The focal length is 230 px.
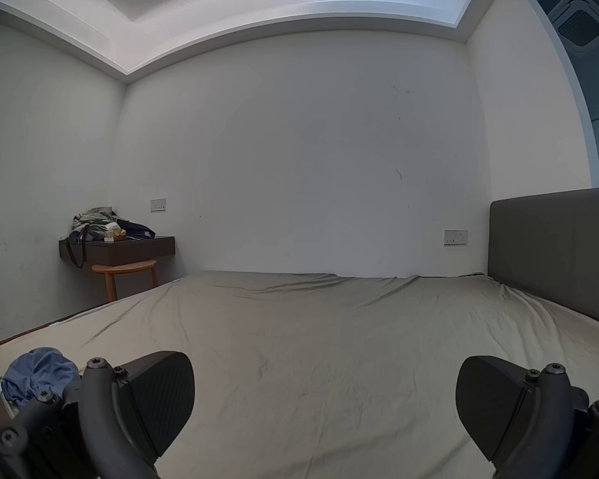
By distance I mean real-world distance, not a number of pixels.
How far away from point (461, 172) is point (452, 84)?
690 mm

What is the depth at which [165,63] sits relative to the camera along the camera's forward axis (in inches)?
63.04

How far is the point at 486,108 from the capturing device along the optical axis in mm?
1110

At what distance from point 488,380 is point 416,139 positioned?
158.4 cm

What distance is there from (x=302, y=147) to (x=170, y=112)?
126.9cm

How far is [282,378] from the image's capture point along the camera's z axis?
18.50 inches

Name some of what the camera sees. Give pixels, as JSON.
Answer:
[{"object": "crumpled blue garment", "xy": [39, 370]}]

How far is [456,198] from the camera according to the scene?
4.169ft

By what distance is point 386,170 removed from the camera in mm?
1356

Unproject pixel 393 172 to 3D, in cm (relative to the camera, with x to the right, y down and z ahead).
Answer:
(57.9, -42.7, 134.8)

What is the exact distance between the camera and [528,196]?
2.599 ft

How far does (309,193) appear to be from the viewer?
4.801 feet

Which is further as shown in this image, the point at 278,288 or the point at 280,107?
the point at 280,107

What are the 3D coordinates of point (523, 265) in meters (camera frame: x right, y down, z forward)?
(1.157, 0.139, 0.831)

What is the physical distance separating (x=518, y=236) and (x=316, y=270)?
123.8 cm

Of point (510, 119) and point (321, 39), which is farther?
point (321, 39)

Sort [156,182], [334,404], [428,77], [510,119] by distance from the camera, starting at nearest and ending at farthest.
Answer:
[334,404]
[510,119]
[428,77]
[156,182]

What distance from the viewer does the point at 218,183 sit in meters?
1.588
